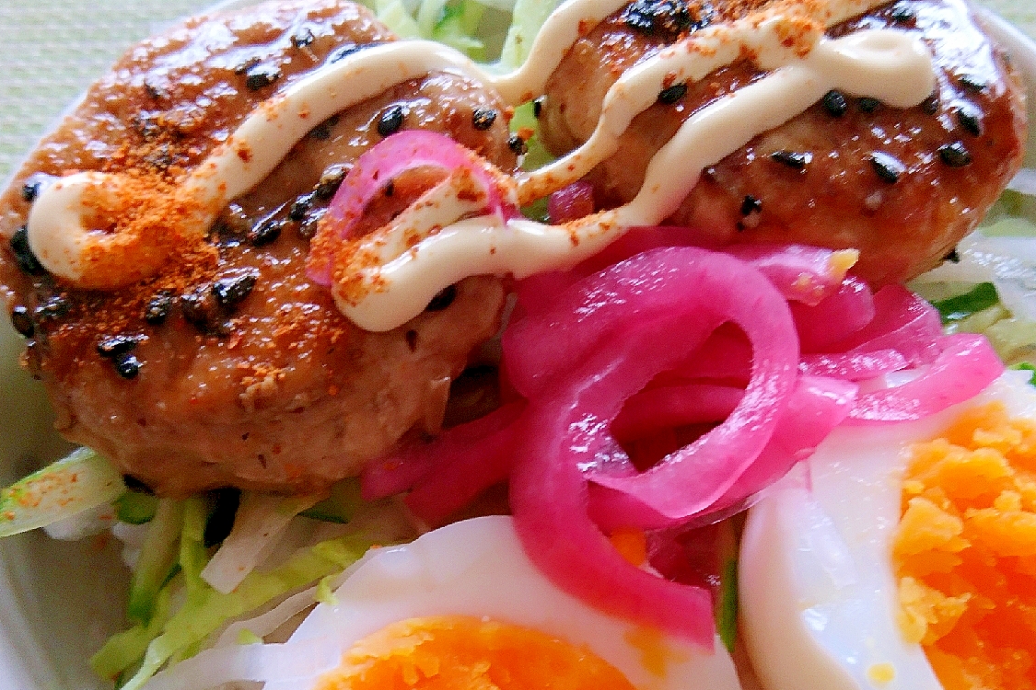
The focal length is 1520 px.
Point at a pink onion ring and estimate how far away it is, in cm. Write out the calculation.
Position in the image: (386, 173)
Opposite edges: (314, 234), (471, 149)
Apparent size = √((471 - 314)² + (234 - 149)²) = 179 px
Actual size ≈ 1.7 cm
Depth = focal length · actual size / apparent size = 1520 · 1.7 / 179 = 14.4 cm
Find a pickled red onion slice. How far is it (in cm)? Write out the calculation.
Position in the image: (582, 539)
Opposite edges: (519, 423), (700, 644)
Apparent size = √((700 - 519)² + (644 - 423)²) = 286 px
Actual size ≈ 2.7 cm
Depth = focal length · actual size / apparent size = 1520 · 2.7 / 286 = 14.3 cm
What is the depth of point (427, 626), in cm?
14.3
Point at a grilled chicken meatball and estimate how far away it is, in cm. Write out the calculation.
Position in the image: (246, 280)
Opposite edges: (205, 486), (283, 0)
Apparent size = √((283 - 205)² + (486 - 0)²) = 492 px
Actual size ≈ 4.8 cm
Depth = focal length · actual size / apparent size = 1520 · 4.8 / 492 = 14.8 cm
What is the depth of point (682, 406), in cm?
15.4
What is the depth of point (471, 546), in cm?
14.7
